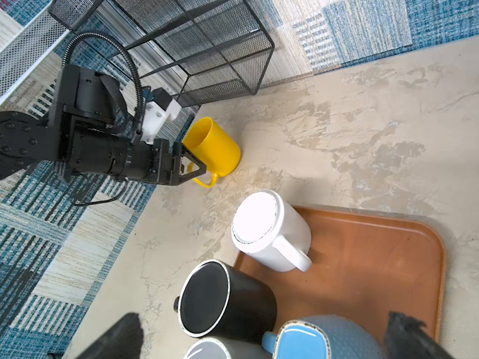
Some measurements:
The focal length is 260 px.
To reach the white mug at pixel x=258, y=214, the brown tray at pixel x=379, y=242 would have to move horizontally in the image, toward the left.
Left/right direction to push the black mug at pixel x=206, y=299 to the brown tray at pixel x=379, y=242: right.
